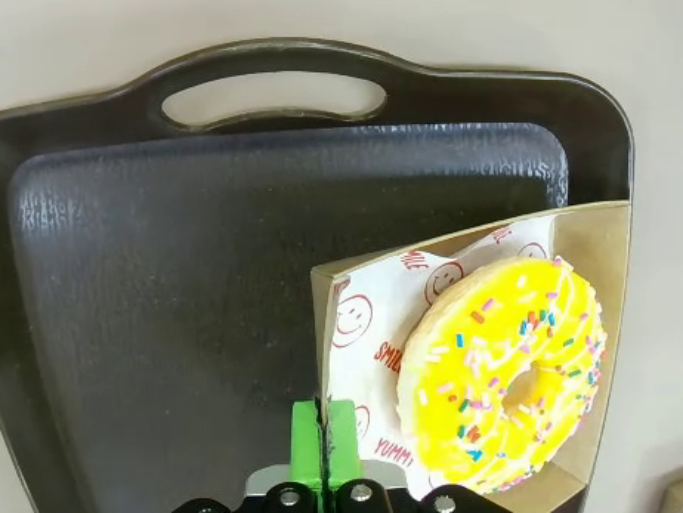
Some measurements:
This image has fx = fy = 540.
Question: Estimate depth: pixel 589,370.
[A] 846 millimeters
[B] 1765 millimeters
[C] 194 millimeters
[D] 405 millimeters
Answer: [C] 194 millimeters

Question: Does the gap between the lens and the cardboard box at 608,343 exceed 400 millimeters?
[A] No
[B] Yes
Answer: [A] No

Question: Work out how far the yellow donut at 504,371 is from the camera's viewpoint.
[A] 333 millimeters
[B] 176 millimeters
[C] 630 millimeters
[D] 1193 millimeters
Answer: [B] 176 millimeters

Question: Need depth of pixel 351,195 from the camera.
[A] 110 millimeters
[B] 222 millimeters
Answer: [B] 222 millimeters

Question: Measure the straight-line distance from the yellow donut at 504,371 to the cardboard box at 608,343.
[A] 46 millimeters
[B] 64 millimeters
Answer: [B] 64 millimeters

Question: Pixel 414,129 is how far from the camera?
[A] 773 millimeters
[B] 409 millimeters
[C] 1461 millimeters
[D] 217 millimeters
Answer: [D] 217 millimeters

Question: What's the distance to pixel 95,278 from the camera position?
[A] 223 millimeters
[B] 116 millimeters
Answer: [A] 223 millimeters

